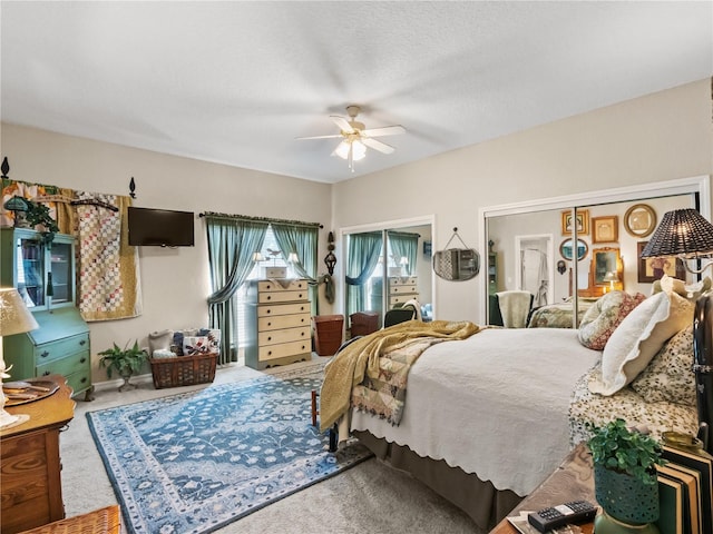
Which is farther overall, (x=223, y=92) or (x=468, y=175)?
(x=468, y=175)

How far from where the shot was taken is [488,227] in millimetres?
4230

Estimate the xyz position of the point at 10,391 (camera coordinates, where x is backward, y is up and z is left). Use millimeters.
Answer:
(-1778, -604, 1681)

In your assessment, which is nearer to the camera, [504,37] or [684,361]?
[684,361]

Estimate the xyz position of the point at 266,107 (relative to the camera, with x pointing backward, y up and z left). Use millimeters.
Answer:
(-3230, 1411, 792)

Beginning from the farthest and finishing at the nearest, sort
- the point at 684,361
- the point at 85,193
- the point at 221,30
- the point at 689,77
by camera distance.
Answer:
the point at 85,193 > the point at 689,77 > the point at 221,30 > the point at 684,361

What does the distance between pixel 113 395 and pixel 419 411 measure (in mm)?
3464

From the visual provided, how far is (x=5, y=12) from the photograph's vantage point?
2.02 metres

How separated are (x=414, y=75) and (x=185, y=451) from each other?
3211mm

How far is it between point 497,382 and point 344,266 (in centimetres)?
437

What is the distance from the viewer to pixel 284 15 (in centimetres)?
206

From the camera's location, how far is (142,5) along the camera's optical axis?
1968mm

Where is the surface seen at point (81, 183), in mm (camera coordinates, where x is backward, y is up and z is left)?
(-3955, 909, 2968)

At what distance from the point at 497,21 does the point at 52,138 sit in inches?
169

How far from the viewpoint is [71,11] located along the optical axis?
6.64ft

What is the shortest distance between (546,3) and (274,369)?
14.6ft

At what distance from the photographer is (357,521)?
6.21 ft

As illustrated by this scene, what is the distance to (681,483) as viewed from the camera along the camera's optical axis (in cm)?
77

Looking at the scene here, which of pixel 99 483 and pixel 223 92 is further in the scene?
pixel 223 92

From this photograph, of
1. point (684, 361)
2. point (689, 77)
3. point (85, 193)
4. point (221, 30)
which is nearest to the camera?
point (684, 361)

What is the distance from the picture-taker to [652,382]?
1494 millimetres

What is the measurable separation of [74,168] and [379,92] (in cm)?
336

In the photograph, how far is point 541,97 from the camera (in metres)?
3.12
